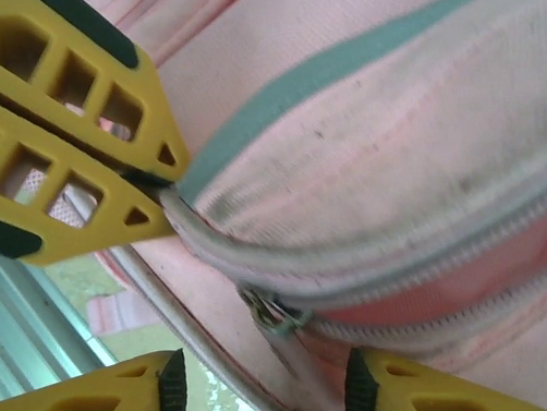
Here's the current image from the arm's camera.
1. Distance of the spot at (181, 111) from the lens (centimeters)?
Depth: 15.3 cm.
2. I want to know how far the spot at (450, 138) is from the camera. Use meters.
0.075 m from the camera.
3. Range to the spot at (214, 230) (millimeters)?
87 mm from the camera.
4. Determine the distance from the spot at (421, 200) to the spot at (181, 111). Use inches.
4.2 in or so.
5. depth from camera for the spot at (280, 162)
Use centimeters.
About 8.7 cm.
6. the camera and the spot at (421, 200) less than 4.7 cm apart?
no
